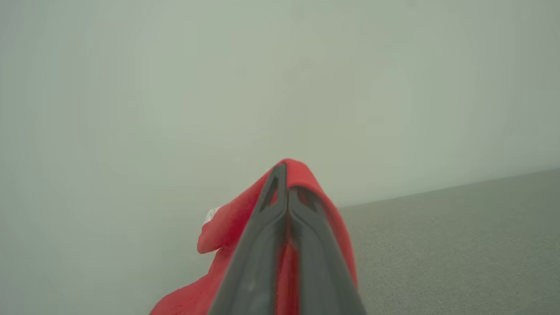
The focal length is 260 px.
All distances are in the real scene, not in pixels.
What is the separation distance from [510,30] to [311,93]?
485 mm

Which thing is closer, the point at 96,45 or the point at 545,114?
the point at 96,45

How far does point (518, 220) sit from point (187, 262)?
64.4cm

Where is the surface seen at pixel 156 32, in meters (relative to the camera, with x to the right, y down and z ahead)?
(-0.206, -0.208, 0.447)

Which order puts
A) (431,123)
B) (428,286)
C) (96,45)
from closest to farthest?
(428,286) → (96,45) → (431,123)

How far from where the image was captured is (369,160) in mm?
587

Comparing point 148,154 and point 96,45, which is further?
point 148,154

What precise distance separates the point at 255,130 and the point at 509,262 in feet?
1.490

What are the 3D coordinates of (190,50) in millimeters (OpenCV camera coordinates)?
(-154, -186, 463)

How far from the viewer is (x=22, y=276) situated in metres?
0.532

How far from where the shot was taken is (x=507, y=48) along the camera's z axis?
549 mm

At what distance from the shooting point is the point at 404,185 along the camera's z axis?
2.042ft

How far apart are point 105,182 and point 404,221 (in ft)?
1.814

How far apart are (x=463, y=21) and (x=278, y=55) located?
40.0 centimetres

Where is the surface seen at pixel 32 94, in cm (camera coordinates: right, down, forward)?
(-41.3, -10.5, 44.4)

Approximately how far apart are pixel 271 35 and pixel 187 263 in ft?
1.690

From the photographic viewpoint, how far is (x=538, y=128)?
644mm

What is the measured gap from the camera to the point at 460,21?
509mm

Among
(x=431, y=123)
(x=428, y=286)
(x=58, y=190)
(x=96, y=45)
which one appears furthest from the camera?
(x=431, y=123)

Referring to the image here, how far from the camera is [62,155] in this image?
481 mm

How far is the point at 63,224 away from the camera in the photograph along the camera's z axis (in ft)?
1.697

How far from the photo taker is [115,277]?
0.571 meters

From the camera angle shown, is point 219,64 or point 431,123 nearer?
point 219,64
